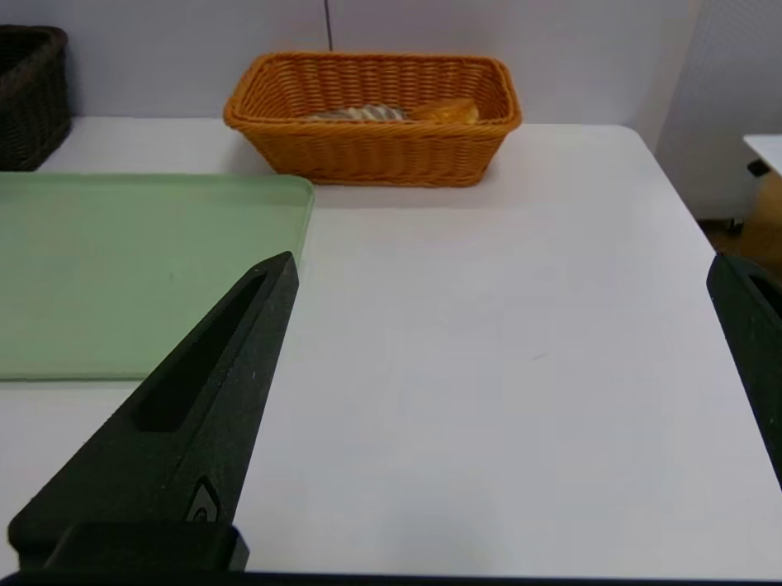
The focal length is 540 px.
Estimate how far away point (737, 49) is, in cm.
152.3
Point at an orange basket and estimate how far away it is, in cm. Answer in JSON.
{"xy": [297, 85], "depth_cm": 67.1}
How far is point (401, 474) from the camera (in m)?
0.34
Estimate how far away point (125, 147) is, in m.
0.65
